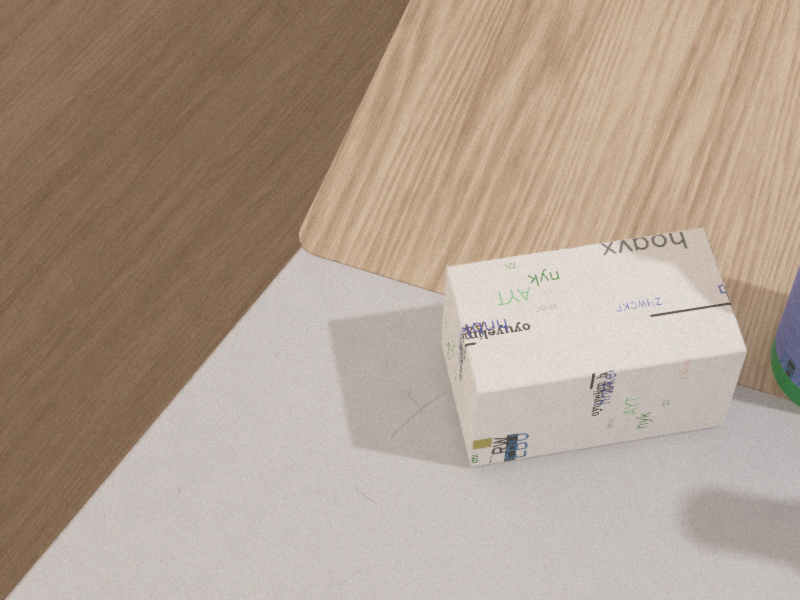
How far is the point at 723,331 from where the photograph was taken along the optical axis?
863 mm

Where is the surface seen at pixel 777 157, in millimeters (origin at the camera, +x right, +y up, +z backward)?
(212, 80, -1014)

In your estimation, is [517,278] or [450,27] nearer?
[517,278]

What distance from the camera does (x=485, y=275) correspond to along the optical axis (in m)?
0.88

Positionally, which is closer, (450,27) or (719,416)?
(719,416)

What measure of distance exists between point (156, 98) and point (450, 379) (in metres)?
1.39

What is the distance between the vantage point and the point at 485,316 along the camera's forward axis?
86.6cm

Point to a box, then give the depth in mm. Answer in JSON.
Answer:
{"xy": [589, 345], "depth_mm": 857}

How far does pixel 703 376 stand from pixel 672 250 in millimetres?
65

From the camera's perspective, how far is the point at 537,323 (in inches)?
34.01

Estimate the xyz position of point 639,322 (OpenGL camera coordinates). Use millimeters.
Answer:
(115, -11, -865)

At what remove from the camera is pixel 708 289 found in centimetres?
87.6

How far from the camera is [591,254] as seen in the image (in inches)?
34.90

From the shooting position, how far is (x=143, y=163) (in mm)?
2188

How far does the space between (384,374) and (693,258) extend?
0.559 ft

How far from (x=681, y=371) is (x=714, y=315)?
0.03 m

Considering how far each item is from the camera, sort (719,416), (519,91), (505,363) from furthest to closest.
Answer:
(519,91) → (719,416) → (505,363)

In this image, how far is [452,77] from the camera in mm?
1044
